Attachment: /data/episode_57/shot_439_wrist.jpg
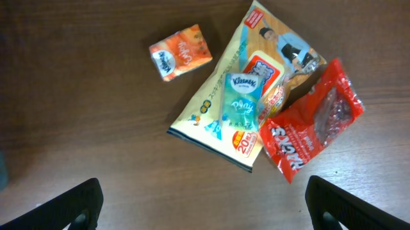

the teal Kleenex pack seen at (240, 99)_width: 2 inches
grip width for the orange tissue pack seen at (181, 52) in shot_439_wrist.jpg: 3 inches
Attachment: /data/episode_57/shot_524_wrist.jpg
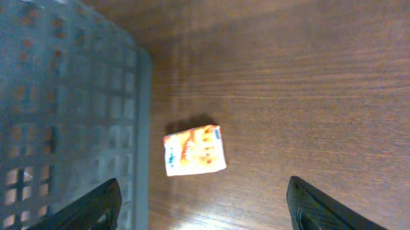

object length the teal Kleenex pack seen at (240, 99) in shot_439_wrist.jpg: 3 inches
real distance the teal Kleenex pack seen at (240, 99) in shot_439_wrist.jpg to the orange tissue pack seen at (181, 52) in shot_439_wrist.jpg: 4 inches
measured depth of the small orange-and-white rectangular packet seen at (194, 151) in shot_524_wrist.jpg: 10 inches
